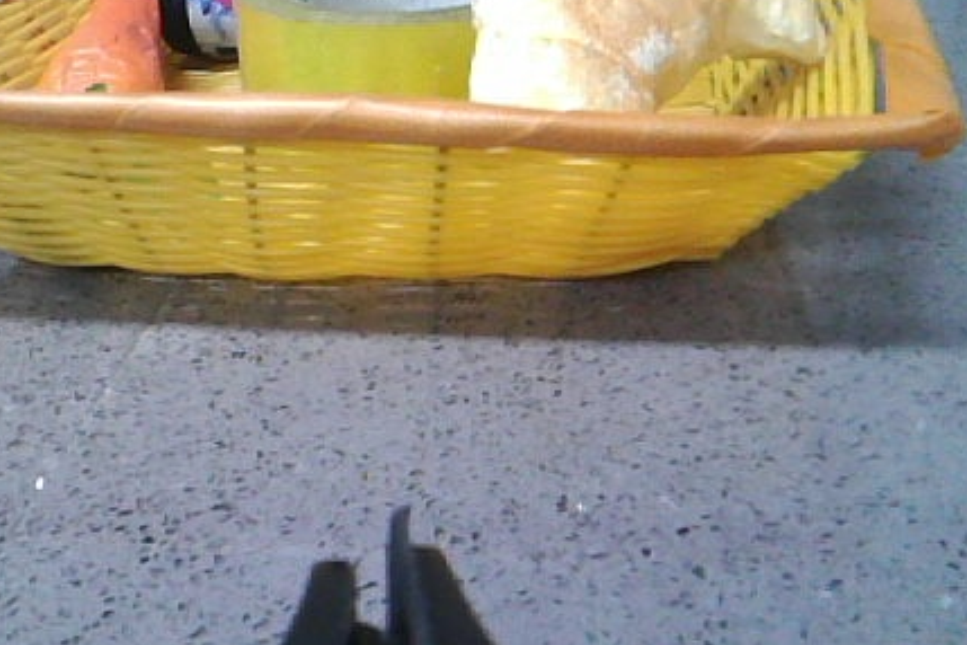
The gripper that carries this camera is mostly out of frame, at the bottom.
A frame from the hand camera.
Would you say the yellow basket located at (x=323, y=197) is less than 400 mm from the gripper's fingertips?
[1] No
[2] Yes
2

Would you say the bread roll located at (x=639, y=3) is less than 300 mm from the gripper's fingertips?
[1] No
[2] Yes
2

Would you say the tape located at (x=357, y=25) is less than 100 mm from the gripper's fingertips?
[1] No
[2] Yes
1

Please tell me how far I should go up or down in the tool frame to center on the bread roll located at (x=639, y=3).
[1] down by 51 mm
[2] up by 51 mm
2

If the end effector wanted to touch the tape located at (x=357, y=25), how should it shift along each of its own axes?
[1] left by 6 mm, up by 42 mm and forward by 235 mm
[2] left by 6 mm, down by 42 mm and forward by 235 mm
1

